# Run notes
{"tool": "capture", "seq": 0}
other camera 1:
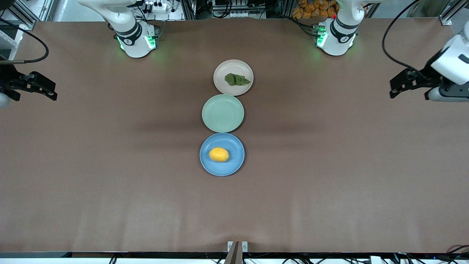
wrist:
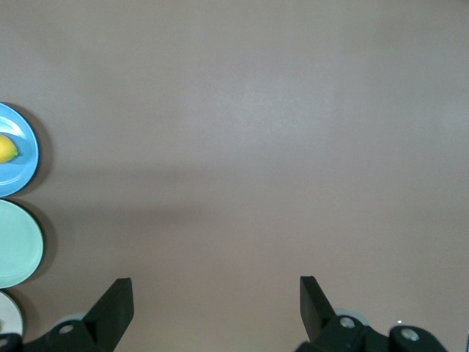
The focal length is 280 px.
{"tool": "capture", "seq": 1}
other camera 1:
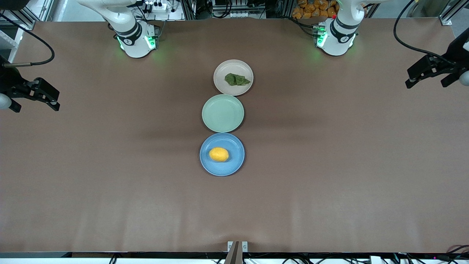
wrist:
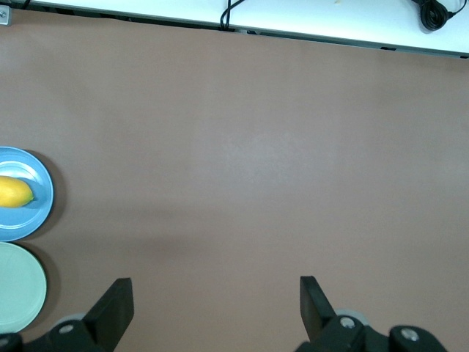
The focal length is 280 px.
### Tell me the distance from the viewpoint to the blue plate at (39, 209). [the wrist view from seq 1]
Its depth is about 60.1 cm.

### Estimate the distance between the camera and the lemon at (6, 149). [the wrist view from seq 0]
The camera is 54.9 cm from the lemon at (6, 149).

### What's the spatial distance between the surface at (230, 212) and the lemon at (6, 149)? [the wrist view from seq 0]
I'd say 46.3 cm.

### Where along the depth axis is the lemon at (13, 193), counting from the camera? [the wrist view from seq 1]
Looks like 55.6 cm.

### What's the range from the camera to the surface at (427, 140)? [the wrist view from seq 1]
Roughly 67.2 cm from the viewpoint.

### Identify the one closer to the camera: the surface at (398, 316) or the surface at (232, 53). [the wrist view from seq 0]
the surface at (232, 53)

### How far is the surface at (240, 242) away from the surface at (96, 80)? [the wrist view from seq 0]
Roughly 46.6 cm.

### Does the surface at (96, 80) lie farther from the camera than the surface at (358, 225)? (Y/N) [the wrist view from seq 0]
N

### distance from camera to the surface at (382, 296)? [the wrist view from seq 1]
The surface at (382, 296) sits about 67.1 cm away.

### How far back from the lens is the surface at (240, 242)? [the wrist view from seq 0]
The camera is 65.6 cm from the surface at (240, 242).

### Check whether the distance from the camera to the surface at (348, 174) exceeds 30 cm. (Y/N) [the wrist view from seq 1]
Y

